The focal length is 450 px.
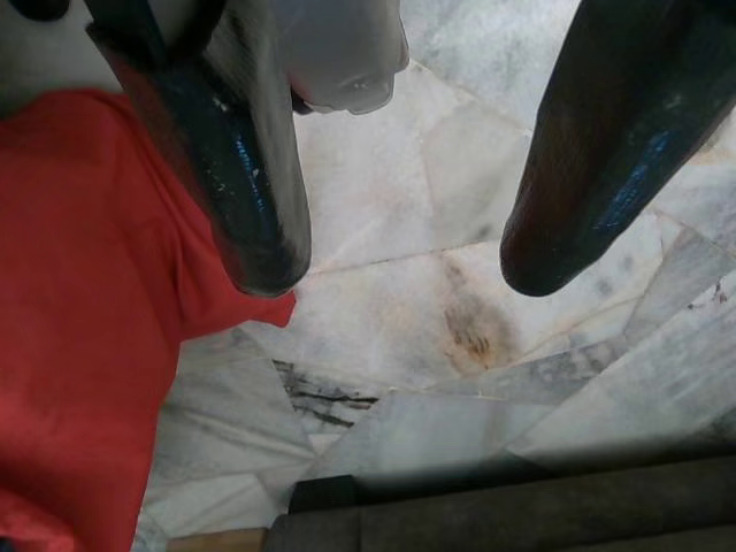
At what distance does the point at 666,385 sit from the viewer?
829 millimetres

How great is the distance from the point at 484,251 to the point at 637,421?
517 millimetres

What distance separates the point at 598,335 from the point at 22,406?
0.773 meters

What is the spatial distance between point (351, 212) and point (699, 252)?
20.87 inches

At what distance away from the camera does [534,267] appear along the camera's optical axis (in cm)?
8.8

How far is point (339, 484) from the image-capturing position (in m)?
0.925

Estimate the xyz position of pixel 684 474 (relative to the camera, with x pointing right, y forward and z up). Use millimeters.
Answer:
(559, 799, -341)

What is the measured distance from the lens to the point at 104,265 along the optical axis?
40.8 centimetres

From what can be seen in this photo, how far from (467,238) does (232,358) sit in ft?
1.447

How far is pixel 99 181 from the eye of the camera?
0.406m

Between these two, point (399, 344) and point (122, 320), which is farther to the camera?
point (399, 344)

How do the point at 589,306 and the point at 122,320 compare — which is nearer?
the point at 122,320

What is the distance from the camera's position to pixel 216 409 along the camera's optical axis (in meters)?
0.843

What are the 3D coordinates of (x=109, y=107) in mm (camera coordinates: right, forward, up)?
(-269, 462, 181)

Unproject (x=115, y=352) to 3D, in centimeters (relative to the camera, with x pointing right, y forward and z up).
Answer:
(-23.0, 40.6, -6.3)

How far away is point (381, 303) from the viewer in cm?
72.0

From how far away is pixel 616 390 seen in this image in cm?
83.2

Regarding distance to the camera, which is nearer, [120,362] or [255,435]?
[120,362]

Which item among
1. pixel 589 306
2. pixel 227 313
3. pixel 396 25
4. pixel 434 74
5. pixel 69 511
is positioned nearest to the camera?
pixel 396 25

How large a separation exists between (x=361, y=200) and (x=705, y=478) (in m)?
0.770

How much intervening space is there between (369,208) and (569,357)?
0.447 metres

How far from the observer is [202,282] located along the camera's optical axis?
57.2 centimetres

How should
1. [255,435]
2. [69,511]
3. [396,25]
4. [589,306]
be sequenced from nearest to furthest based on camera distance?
[396,25]
[69,511]
[589,306]
[255,435]
